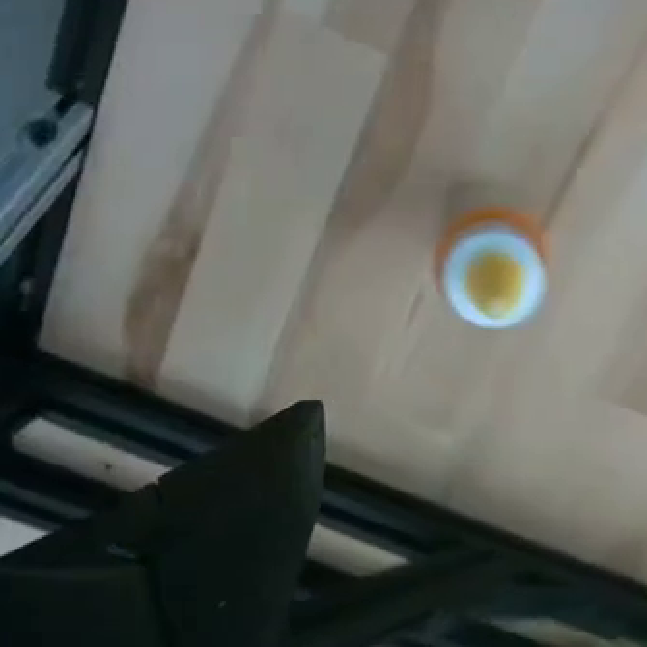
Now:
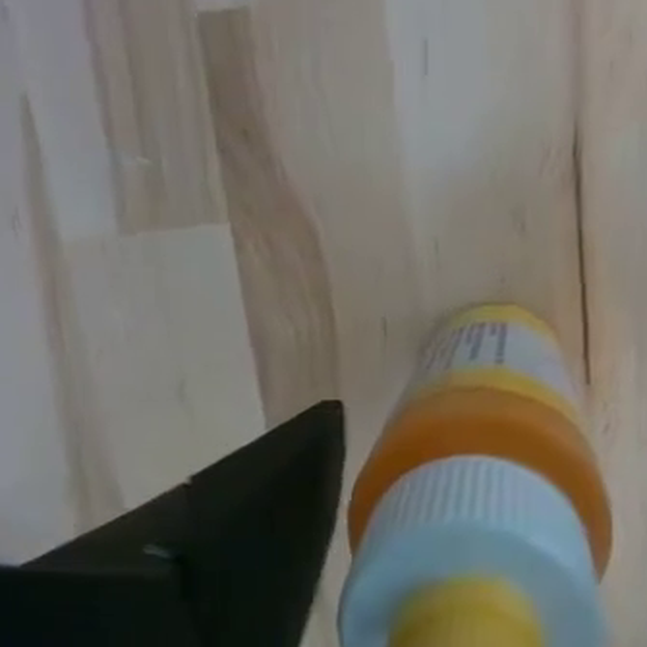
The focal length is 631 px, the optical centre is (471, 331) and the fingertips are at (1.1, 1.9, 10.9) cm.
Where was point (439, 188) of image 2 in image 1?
[512, 114]
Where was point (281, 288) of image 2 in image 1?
[397, 111]
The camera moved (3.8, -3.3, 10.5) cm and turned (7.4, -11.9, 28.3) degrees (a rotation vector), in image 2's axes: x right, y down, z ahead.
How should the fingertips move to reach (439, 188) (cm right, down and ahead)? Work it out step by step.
In image 1: (512, 114)
Lens distortion: small
Without the rotation = (512, 114) rotated by (-7.4, 11.9, -28.3) degrees = (550, 171)
Parallax in x = 550 - 439 = 111 px
Pixels from centre = 550 - 471 = 79 px
Depth = (focal length * move right - pixels from centre * move ahead) / parallax = (631 * 3.8 - 79 * 10.5) / 111 = (2397.8 - 829.5) / 111 = 1568.3 / 111 = 14.1 cm
Right of the camera = (x - centre x) * depth / focal length = (439 - 471) * 14.1 / 631 = -0.7 cm
Down from the camera = (y - centre y) * depth / focal length = (188 - 331) * 14.1 / 631 = -3.2 cm
Offset = (right, down, depth) - fingertips = (-0.7, -3.2, 14.1) - (1.1, 1.9, 10.9) = (-1.8, -5.1, 3.2) cm
Between the fingers? no
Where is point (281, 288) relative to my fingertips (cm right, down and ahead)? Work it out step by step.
In image 1: (397, 111)
Lens distortion: small
Without the rotation = (397, 111) rotated by (-7.4, 11.9, -28.3) degrees = (452, 226)
Parallax in x = 452 - 281 = 171 px
Pixels from centre = 452 - 471 = -19 px
Depth = (focal length * move right - pixels from centre * move ahead) / parallax = (631 * 3.8 - (-19) * 10.5) / 171 = (2397.8 - (-199.5)) / 171 = 2597.3 / 171 = 15.2 cm
Right of the camera = (x - centre x) * depth / focal length = (281 - 471) * 15.2 / 631 = -4.6 cm
Down from the camera = (y - centre y) * depth / focal length = (288 - 331) * 15.2 / 631 = -1.0 cm
Offset = (right, down, depth) - fingertips = (-4.6, -1.0, 15.2) - (1.1, 1.9, 10.9) = (-5.7, -2.9, 4.3) cm
Between the fingers? no
